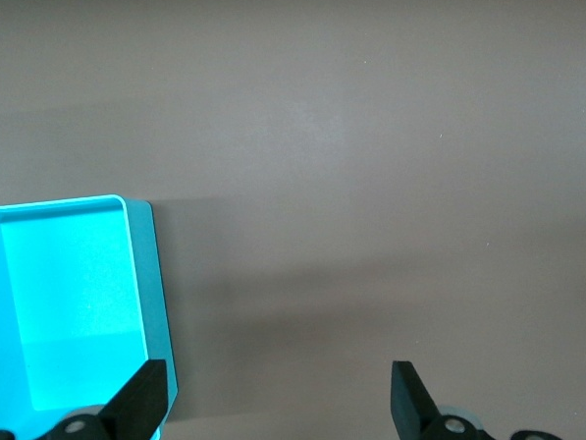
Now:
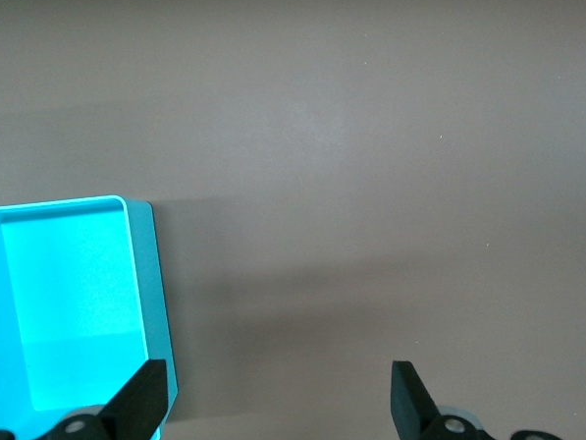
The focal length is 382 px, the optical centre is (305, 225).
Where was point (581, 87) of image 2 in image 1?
[582, 87]
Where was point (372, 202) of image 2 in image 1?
[372, 202]
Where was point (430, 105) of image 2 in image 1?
[430, 104]
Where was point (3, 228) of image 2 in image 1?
[2, 227]
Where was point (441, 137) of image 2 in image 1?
[441, 136]
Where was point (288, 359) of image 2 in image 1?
[287, 359]
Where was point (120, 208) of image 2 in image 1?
[119, 208]
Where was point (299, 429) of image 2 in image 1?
[299, 429]
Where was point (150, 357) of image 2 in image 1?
[150, 356]
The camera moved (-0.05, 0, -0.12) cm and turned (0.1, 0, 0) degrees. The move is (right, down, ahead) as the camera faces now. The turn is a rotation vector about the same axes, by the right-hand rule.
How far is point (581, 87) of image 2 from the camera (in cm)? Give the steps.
Match in image 1: (582, 87)
Lens distortion: small
Corrected for the turn = (582, 87) rotated by (-0.1, 0, 0) degrees = (582, 88)
Shift in x = 582 − 581 = 1 px, too small to triangulate
Depth ≈ 54.4 cm
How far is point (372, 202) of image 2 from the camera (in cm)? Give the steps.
Match in image 1: (372, 202)
Lens distortion: small
Corrected for the turn = (372, 202) rotated by (-0.1, 0, 0) degrees = (372, 203)
Shift in y = 203 − 202 = 1 px, too small to triangulate
Depth ≈ 55.4 cm
